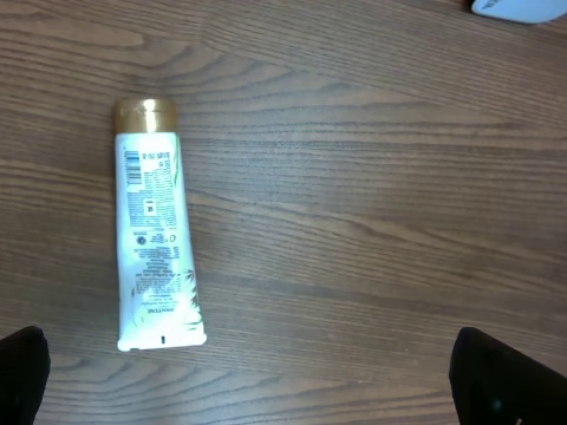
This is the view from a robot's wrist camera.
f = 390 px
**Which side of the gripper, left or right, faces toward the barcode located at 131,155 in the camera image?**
Left.

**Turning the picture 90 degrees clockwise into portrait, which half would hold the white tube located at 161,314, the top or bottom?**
Top.

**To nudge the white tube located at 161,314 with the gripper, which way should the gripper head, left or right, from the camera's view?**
Left.

